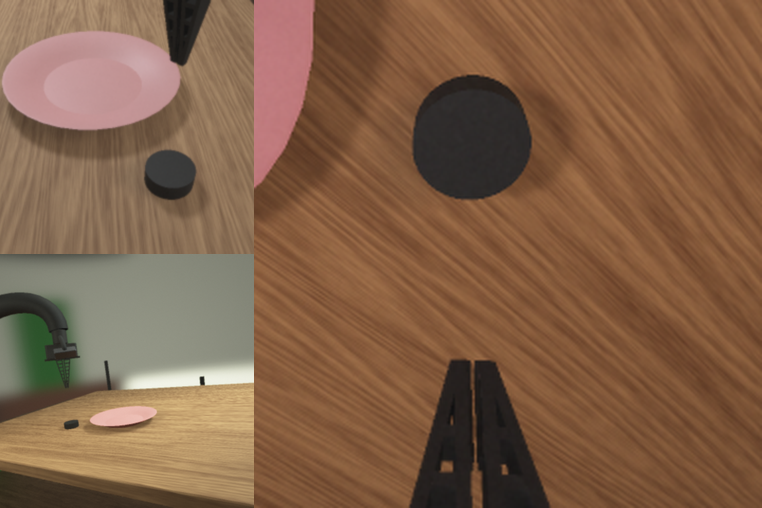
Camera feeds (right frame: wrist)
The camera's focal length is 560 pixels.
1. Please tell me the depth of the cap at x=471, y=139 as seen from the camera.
24.0 cm.
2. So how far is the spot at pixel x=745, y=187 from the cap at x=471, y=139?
13.7 cm.
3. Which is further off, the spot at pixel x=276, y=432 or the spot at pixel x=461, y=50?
The spot at pixel x=276, y=432.
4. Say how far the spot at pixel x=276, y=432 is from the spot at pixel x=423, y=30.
28.5 cm.
